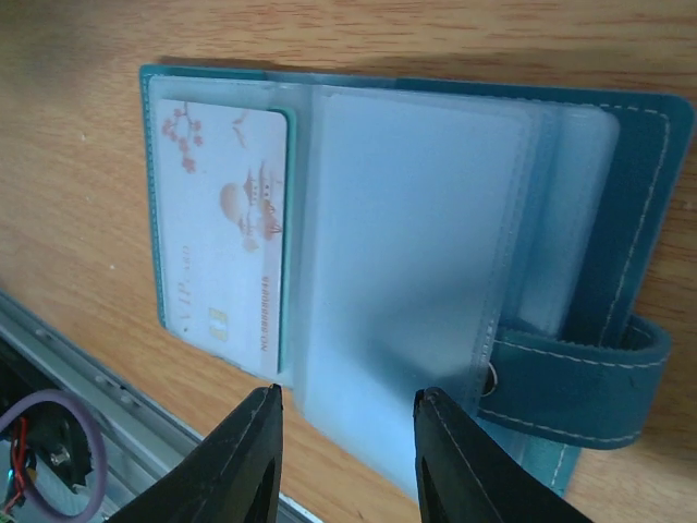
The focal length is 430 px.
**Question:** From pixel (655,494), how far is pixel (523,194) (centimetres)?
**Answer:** Going straight from pixel (655,494) to pixel (523,194) covers 7.6 centimeters.

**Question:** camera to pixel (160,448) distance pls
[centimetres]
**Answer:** Looking through the camera, pixel (160,448) is about 23.5 centimeters away.

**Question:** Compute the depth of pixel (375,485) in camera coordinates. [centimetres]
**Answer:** Pixel (375,485) lies at roughly 14.2 centimeters from the camera.

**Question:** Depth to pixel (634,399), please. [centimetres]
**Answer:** Pixel (634,399) appears at a camera distance of 7.7 centimeters.

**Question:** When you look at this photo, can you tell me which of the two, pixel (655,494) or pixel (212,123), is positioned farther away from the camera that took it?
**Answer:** Comparing pixel (212,123) and pixel (655,494), the more distant object is pixel (212,123).

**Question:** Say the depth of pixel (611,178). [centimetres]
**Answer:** Pixel (611,178) has a depth from the camera of 7.8 centimeters.

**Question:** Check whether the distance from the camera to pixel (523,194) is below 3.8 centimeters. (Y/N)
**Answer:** N

